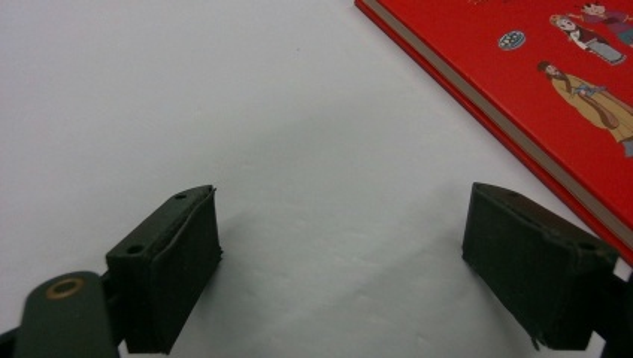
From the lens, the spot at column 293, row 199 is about 4in away.
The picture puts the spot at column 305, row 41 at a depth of 6in.
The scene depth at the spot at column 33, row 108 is 5in.
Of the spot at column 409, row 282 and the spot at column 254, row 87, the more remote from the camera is the spot at column 254, row 87.
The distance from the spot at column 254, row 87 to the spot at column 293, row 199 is 2in.
